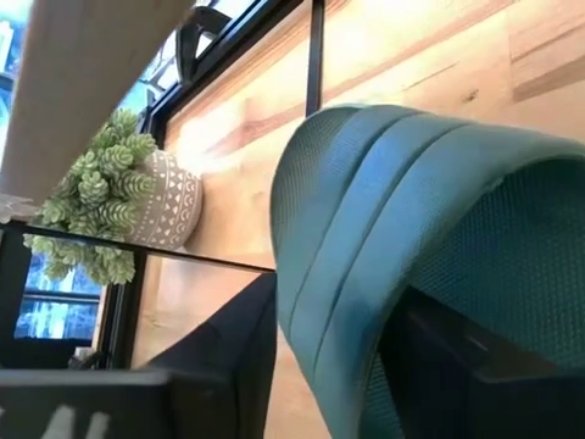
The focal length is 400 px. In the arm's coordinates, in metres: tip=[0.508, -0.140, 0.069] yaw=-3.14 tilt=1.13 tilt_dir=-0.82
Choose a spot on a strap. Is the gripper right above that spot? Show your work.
Strap: pixel (417, 231)
Going straight down, the gripper lands at: (327, 289)
Error right in the picture ≈ 0.034 m
Error up in the picture ≈ 0.006 m
Picture right, in the arm's axes = (cos(yaw), sin(yaw)) = (cos(-3.14), sin(-3.14)) = (-1.000, -0.002)
Picture up, in the arm's axes = (-sin(yaw), cos(yaw)) = (0.002, -1.000)
Move = error right * picture right + error up * picture up = 0.034 * (-1.000, -0.002) + 0.006 * (0.002, -1.000) = (-0.034, -0.006) m
New position = tip + move = (0.508, -0.140) + (-0.034, -0.006) = (0.474, -0.146) m
Length of the move = sqrt((-0.034)^2 + (-0.006)^2) = 0.035 m
Lined up (within 0.02 m)? 0.035 >= 0.02, so no
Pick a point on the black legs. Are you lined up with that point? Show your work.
Black legs: pixel (315, 56)
Going straight down, the gripper lands at: (327, 289)
Error right in the picture ≈ -0.081 m
Error up in the picture ≈ 0.180 m
Picture right, in the arm's axes = (cos(yaw), sin(yaw)) = (cos(-3.14), sin(-3.14)) = (-1.000, -0.002)
Picture up, in the arm's axes = (-sin(yaw), cos(yaw)) = (0.002, -1.000)
Move = error right * picture right + error up * picture up = -0.081 * (-1.000, -0.002) + 0.180 * (0.002, -1.000) = (0.081, -0.180) m
New position = tip + move = (0.508, -0.140) + (0.081, -0.180) = (0.589, -0.320) m
Length of the move = sqrt(0.081^2 + (-0.180)^2) = 0.197 m
Lined up (within 0.02 m)? 0.197 >= 0.02, so no
